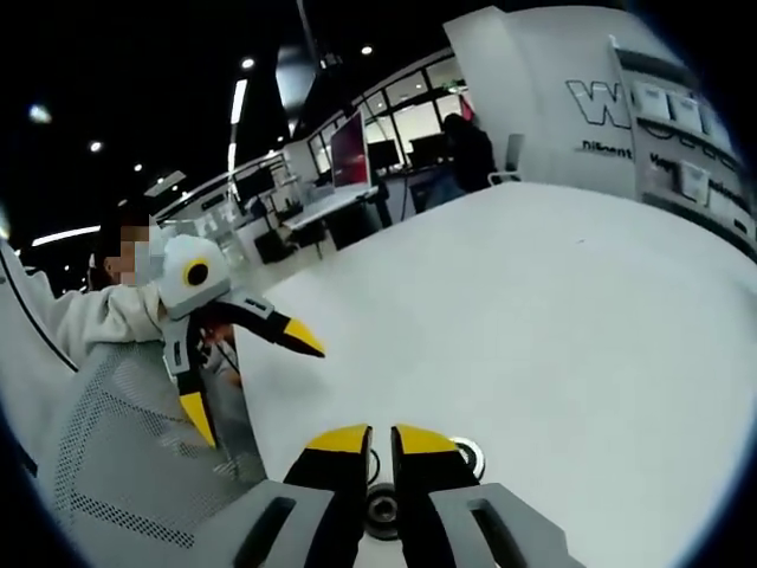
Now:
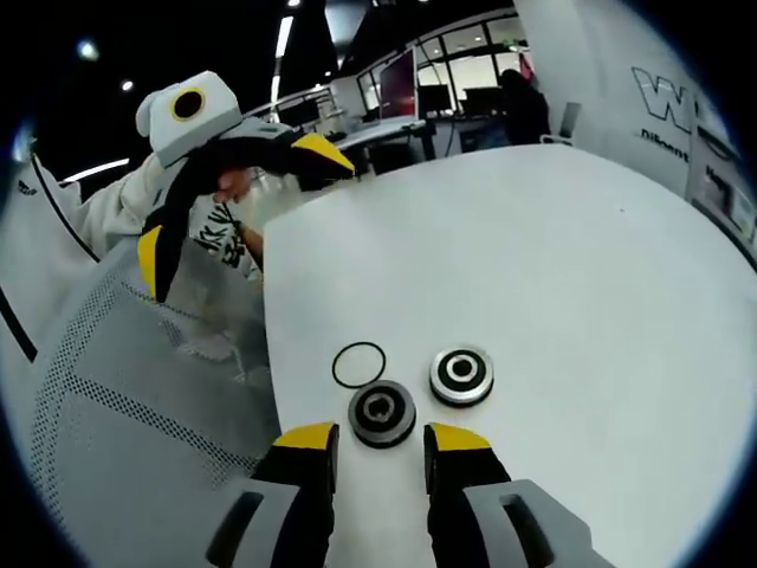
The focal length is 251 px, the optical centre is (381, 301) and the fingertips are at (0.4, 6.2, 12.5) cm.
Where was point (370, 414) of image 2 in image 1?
[376, 516]
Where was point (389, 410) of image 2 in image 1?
[393, 510]
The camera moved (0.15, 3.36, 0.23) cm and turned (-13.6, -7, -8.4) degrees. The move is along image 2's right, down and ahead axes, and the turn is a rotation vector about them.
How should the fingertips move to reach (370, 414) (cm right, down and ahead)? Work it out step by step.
In image 1: (376, 516)
Lens distortion: too large to triangulate
Depth ≈ 14.1 cm
Right of the camera ≈ -0.7 cm
Down from the camera ≈ 6.9 cm
From the fingertips = (right, down, depth) - fingertips = (-0.7, 6.9, 14.1) - (0.4, 6.2, 12.5) = (-1.1, 0.7, 1.6) cm
Would closing now pinch that exact spot? no
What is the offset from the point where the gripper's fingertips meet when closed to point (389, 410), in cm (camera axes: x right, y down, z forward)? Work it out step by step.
In image 1: (393, 510)
Lens distortion: too large to triangulate
Depth ≈ 14.0 cm
Right of the camera ≈ 0.5 cm
Down from the camera ≈ 6.5 cm
From the fingertips = (right, down, depth) - fingertips = (0.5, 6.5, 14.0) - (0.4, 6.2, 12.5) = (0.1, 0.3, 1.5) cm
Would closing now pinch that exact spot? maybe
